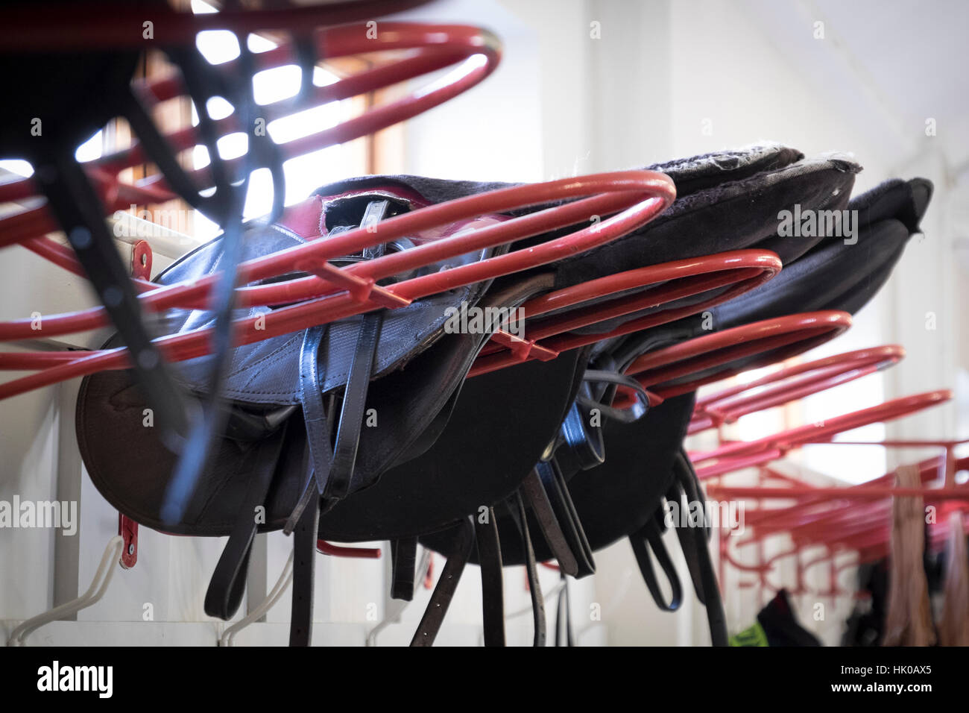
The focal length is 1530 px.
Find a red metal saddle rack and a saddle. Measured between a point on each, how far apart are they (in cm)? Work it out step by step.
Red metal saddle rack: at (668, 291), depth ≈ 118.3 cm
Saddle: at (396, 374), depth ≈ 118.1 cm
Difference across the image ≈ 22.0 cm
Depth difference = 118.3 − 118.1 = 0.2 cm
Total distance = √(difference across the image² + depth difference²) = √(22.0² + 0.2²) = 22.0 cm
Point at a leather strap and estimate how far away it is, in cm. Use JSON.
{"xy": [312, 424], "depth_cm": 114.0}
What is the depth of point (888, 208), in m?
1.395
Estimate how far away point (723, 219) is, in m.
1.121
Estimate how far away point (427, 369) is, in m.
1.155
